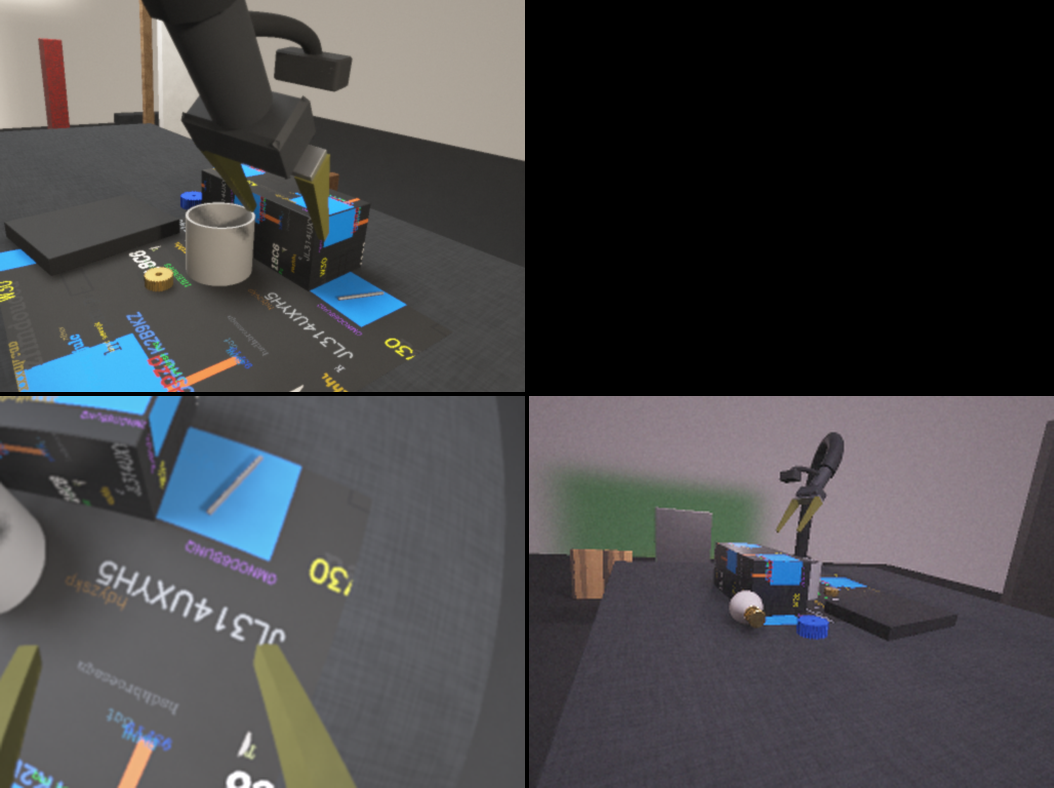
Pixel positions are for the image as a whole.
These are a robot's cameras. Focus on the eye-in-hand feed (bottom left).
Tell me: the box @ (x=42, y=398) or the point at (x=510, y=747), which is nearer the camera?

The box @ (x=42, y=398), by the look of it.

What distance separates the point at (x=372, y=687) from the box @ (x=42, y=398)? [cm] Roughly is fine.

About 27 centimetres apart.

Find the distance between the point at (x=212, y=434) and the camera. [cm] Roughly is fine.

It's 28 centimetres away.

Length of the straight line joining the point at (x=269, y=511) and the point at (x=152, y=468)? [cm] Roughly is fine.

approx 9 centimetres

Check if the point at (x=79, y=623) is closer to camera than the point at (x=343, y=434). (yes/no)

Yes.

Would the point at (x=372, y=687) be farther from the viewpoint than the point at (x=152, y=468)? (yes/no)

Yes.

